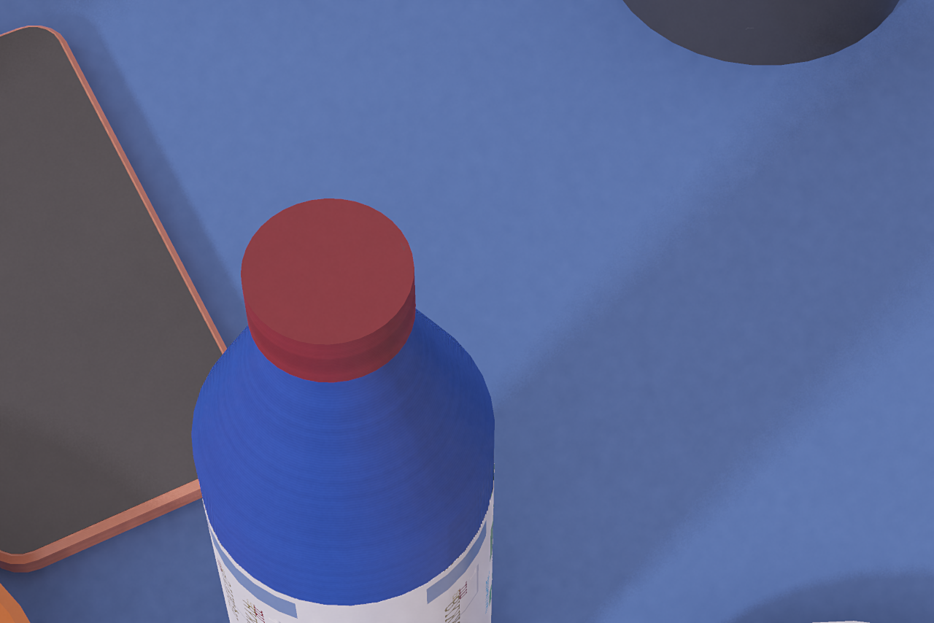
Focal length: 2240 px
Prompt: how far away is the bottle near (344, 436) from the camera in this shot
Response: 15.9 in

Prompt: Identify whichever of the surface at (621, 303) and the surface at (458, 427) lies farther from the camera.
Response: The surface at (621, 303)

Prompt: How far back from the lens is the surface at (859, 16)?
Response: 25.1 in

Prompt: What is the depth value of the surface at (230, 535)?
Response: 17.0 in

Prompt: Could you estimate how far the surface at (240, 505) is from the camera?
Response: 16.6 in

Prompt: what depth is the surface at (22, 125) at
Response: 24.6 in

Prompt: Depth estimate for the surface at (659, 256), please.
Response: 24.1 in

